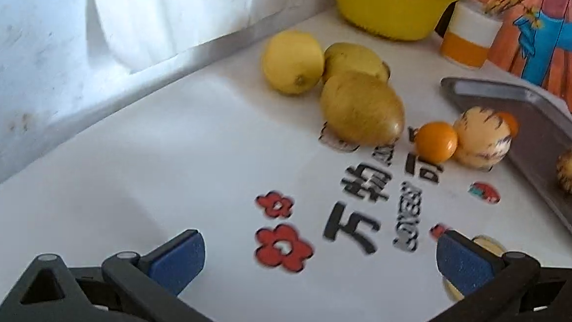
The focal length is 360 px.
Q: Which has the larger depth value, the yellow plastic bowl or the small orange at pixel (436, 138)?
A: yellow plastic bowl
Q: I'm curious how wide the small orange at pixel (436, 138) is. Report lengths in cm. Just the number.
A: 3.4
